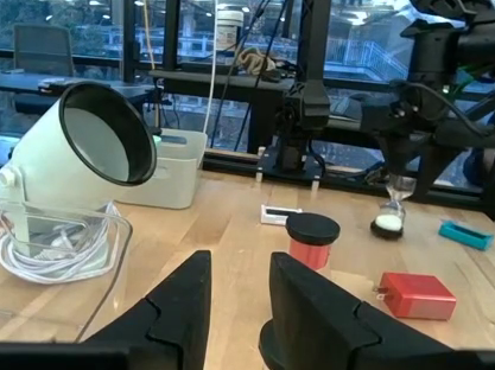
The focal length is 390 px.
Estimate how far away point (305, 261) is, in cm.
32.8
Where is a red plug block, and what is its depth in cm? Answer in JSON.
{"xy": [419, 298], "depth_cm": 37.2}
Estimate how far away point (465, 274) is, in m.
0.472
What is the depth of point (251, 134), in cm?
117.0
